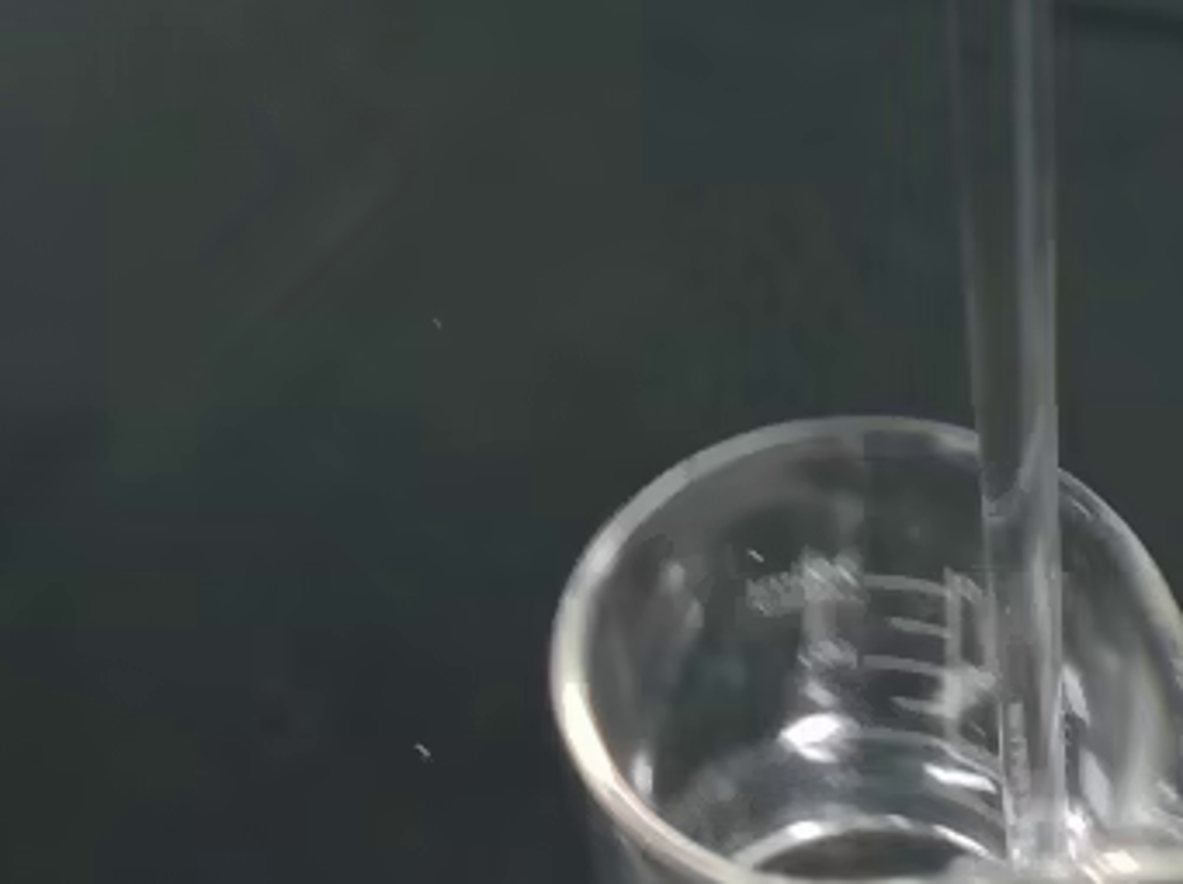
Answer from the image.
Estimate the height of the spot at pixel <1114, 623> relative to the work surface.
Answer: 8.8cm
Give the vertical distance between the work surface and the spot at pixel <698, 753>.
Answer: 5.3cm
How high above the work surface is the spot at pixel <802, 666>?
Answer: 5.7cm
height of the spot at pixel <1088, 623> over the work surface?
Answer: 8.4cm
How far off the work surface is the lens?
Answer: 28.1cm
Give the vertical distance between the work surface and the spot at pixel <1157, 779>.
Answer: 8.6cm
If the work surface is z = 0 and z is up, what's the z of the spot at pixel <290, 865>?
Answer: 0.0cm
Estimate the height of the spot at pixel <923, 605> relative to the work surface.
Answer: 6.8cm
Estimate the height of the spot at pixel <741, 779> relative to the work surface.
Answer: 4.0cm
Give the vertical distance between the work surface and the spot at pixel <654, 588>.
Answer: 8.8cm
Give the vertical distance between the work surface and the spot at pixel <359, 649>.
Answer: 0.0cm
